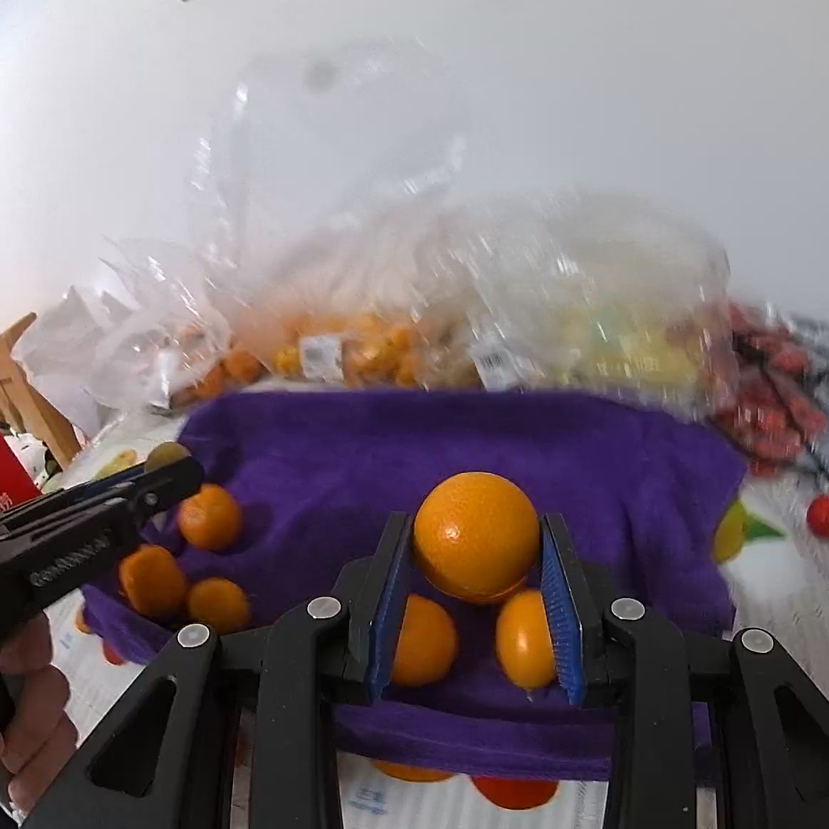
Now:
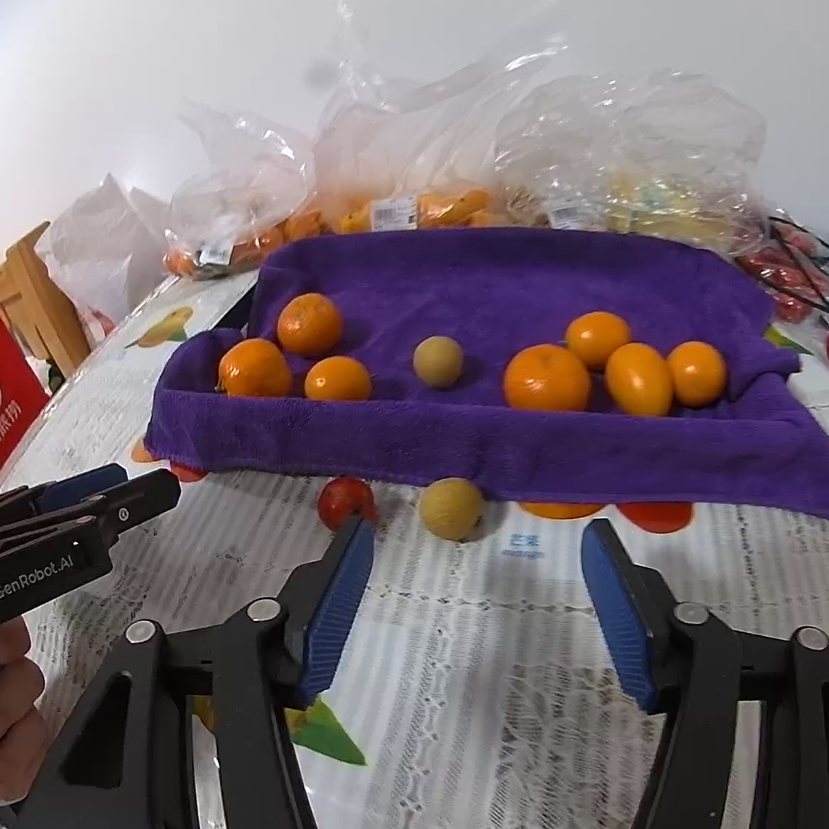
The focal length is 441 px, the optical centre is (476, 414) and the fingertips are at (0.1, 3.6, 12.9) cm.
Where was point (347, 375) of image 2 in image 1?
[223, 605]
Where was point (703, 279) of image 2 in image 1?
[648, 458]
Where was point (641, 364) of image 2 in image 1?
[531, 621]
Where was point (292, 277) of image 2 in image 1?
[210, 446]
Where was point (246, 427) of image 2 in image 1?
[142, 638]
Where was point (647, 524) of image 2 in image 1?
[499, 799]
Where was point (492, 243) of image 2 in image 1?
[407, 410]
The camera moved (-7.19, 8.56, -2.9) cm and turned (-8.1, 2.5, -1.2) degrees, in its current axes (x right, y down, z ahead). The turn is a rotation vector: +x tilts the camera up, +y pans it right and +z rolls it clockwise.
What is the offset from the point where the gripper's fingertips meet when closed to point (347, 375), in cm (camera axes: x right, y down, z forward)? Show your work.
Match in image 1: (223, 605)
Lens distortion: too large to triangulate
Estimated depth ≈ 21.0 cm
Right of the camera ≈ -6.4 cm
Down from the camera ≈ -1.9 cm
From the fingertips = (right, down, depth) − fingertips = (-6.4, -1.9, 21.0) − (0.1, 3.6, 12.9) = (-6.5, -5.5, 8.1) cm
Would the fingertips close on that exact spot? no
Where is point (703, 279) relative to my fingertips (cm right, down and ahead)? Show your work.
Match in image 1: (648, 458)
Lens distortion: too large to triangulate
Estimated depth ≈ 26.2 cm
Right of the camera ≈ 15.5 cm
Down from the camera ≈ -9.2 cm
From the fingertips = (right, down, depth) − fingertips = (15.5, -9.2, 26.2) − (0.1, 3.6, 12.9) = (15.4, -12.8, 13.3) cm
Would the fingertips close on that exact spot? no
